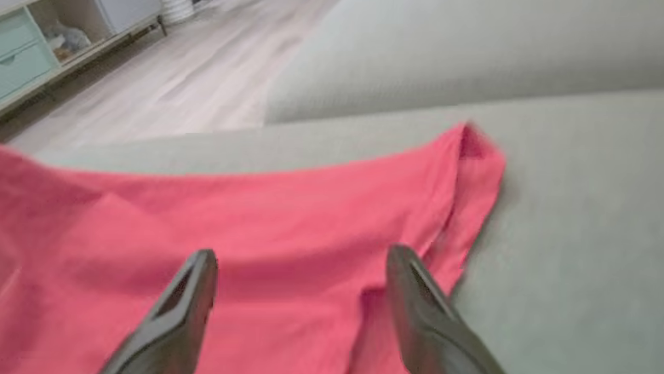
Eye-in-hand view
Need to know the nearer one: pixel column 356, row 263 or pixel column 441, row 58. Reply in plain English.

Should be pixel column 356, row 263.

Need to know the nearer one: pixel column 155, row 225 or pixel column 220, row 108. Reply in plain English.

Should be pixel column 155, row 225.

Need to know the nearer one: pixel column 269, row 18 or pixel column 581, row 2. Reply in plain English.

Should be pixel column 581, row 2.

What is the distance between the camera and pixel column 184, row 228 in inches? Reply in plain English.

The camera is 9.3 in from pixel column 184, row 228.

